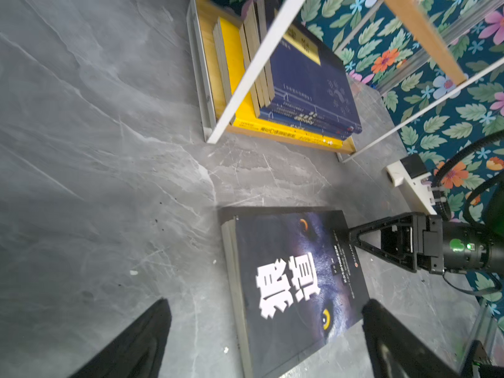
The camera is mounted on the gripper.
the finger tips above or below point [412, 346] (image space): above
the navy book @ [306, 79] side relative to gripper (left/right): right
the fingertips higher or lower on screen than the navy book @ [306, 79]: lower
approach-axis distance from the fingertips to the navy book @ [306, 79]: 248 millimeters
